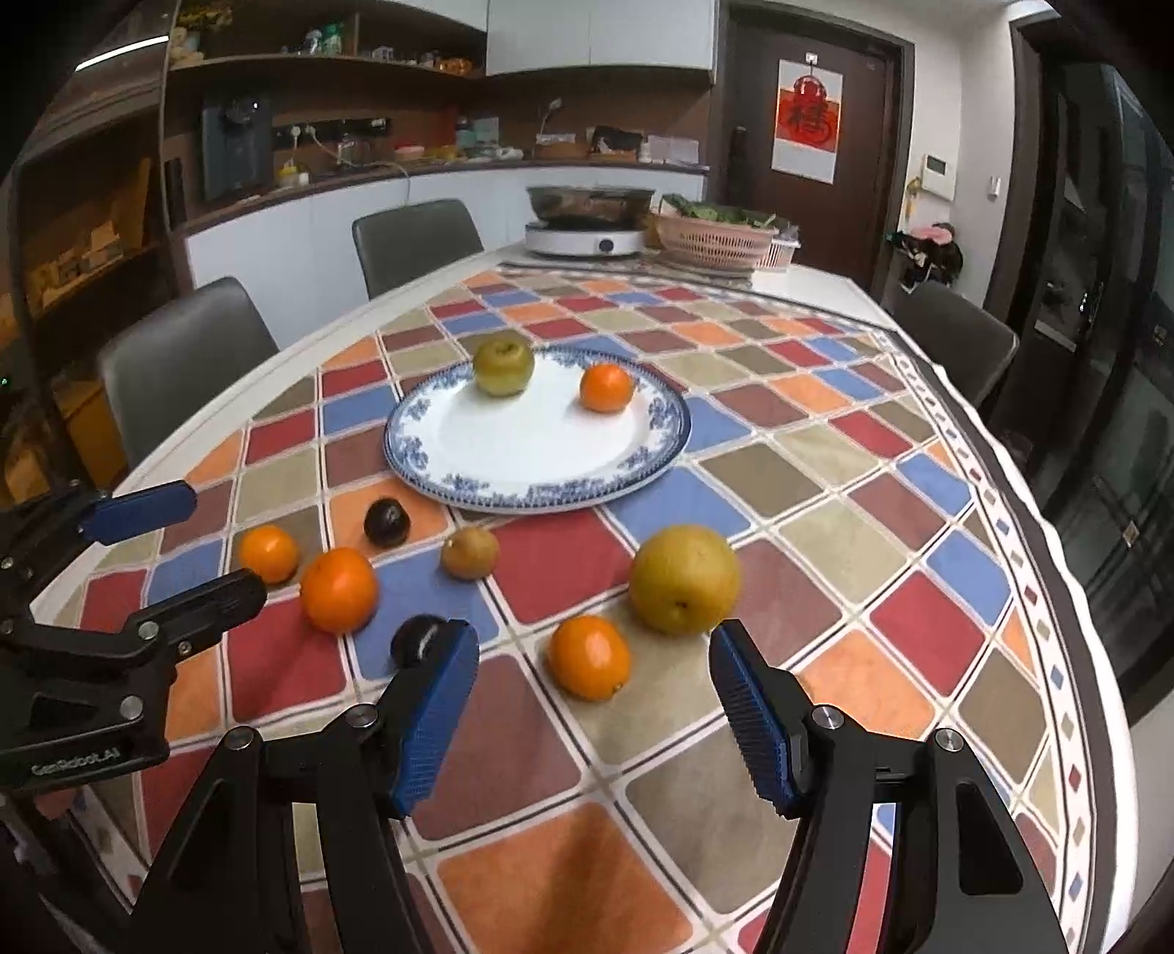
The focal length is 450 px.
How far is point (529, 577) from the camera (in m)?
0.22
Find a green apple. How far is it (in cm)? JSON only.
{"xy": [503, 362], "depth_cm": 31.8}
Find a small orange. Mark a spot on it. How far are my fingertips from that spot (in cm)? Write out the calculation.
Where the fingertips would meet: at (597, 630), depth ≈ 12.9 cm
Small orange: at (588, 657), depth ≈ 16.0 cm
Forward = object depth - fingertip depth = 16.0 - 12.9 = 3.1 cm
Right of the fingertips ≈ -0.3 cm
Down from the fingertips ≈ 1.9 cm
Total distance = √(forward² + right² + down²) = √(3.1² + (-0.3)² + 1.9²) = 3.6 cm
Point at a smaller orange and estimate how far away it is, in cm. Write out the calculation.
Position in the image: (605, 389)
Opposite edges: (580, 388), (634, 388)
Size in the image = 634 - 580 = 54 px
Real size ≈ 3.9 cm
Depth = focal length × real size / size in the image = 450 × 3.9 / 54 = 32.5 cm
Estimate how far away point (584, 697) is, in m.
0.17
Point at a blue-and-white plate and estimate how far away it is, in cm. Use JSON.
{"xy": [532, 452], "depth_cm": 29.0}
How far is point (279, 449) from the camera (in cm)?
29.7
